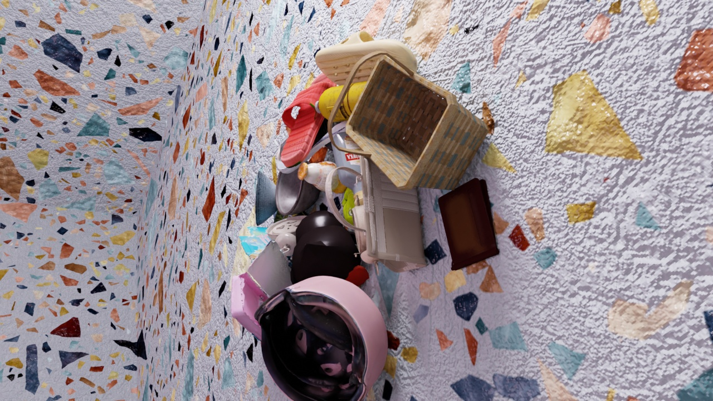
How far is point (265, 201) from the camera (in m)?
1.242
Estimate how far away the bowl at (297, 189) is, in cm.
119.5
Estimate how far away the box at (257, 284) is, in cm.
98.4
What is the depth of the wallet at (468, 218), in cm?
74.6
